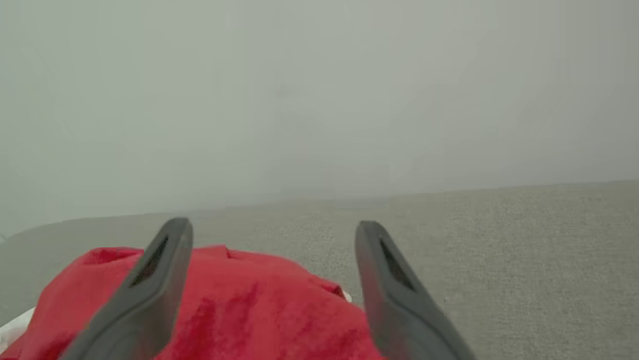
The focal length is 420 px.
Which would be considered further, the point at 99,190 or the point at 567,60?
the point at 99,190

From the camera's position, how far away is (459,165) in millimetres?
655

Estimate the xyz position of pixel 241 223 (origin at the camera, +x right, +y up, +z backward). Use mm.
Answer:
(-80, -45, -416)

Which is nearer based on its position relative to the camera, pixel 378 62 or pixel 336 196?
pixel 378 62

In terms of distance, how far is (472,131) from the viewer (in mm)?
626

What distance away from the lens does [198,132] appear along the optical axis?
726 millimetres

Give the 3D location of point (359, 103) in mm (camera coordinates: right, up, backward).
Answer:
(59, 115, -639)

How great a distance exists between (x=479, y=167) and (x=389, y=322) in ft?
2.00

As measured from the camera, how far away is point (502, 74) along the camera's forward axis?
57.8cm

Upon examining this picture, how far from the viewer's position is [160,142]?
0.76 metres

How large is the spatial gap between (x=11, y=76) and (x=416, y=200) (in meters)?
0.82

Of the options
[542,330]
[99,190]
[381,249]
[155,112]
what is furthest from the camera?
[99,190]

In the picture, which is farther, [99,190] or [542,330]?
[99,190]

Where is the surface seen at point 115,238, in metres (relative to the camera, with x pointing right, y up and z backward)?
(-0.228, -0.066, -0.445)

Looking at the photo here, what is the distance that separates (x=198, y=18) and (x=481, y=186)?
50.7cm

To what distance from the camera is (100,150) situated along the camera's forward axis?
79.7 cm

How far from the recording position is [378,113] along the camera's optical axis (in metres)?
0.64

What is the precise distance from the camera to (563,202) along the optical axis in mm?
347

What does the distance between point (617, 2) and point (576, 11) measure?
4.3 centimetres

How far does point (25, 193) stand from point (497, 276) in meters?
1.02

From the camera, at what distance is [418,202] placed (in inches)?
15.40

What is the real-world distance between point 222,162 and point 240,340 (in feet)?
1.91

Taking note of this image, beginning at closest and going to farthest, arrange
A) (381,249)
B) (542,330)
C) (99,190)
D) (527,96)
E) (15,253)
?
(381,249) < (542,330) < (15,253) < (527,96) < (99,190)
